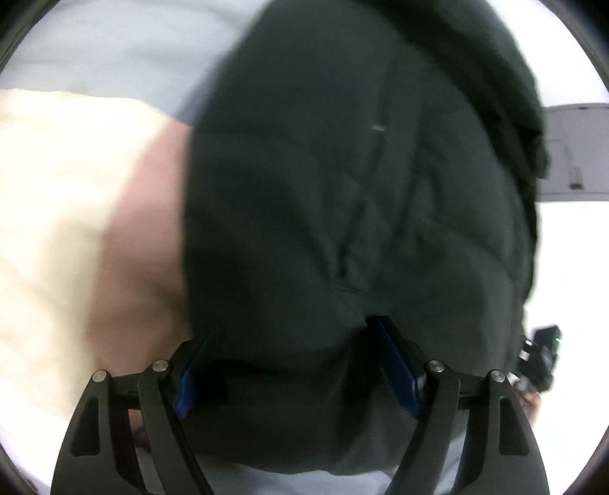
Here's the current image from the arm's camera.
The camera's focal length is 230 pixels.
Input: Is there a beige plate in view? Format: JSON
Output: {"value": false}
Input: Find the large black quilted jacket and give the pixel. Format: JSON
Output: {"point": [343, 198]}
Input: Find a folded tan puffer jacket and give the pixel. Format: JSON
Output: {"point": null}
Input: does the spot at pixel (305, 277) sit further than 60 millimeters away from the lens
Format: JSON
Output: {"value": true}
